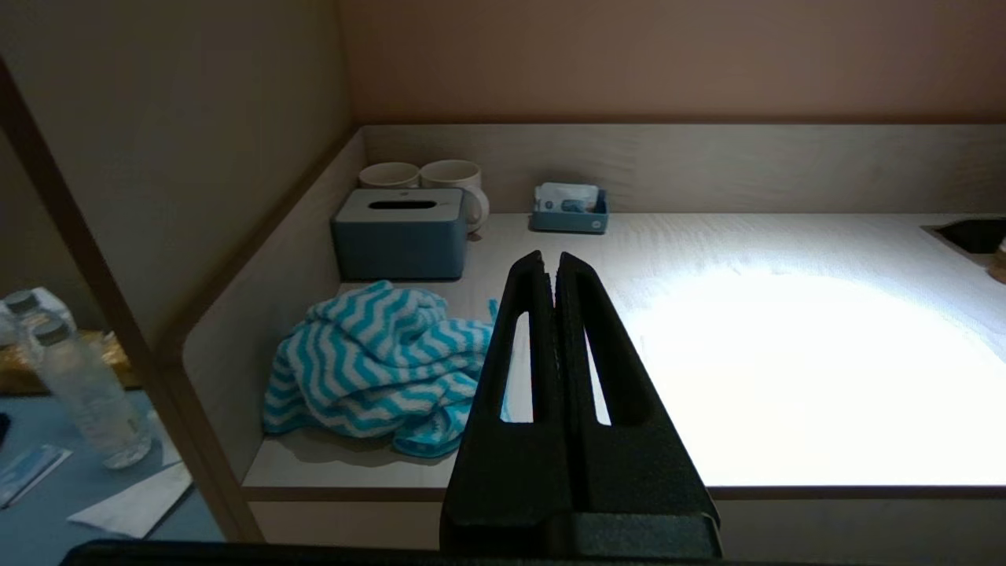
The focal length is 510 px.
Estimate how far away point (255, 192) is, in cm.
47.8
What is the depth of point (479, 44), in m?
0.725
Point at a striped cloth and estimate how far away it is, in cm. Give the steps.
Pixel: (379, 360)
Endpoints: (367, 436), (390, 284)
Size in pixels = sqrt((390 - 367)^2 + (436 - 284)^2) = 154 px
True size: about 13.3 cm
Depth = focal length * true size / size in pixels = 510 * 13.3 / 154 = 44.0 cm
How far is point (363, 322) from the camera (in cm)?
43.7
